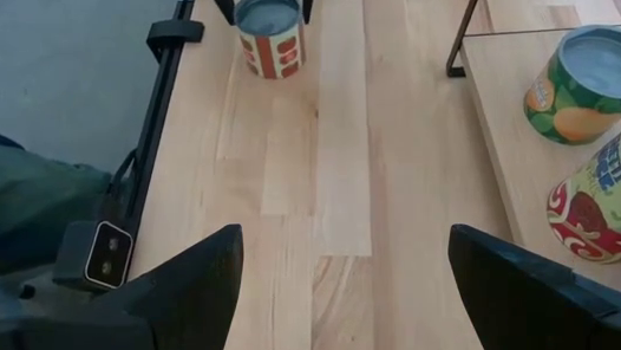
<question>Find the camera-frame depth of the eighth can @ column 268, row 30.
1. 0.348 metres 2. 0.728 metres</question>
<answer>1</answer>
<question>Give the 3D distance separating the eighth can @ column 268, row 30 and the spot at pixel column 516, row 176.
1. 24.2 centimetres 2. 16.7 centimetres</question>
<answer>1</answer>
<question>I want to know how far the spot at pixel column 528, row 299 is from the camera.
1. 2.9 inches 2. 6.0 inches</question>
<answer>1</answer>
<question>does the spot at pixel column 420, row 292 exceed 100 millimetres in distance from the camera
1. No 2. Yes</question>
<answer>2</answer>
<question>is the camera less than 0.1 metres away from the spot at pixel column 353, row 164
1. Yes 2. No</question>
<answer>2</answer>
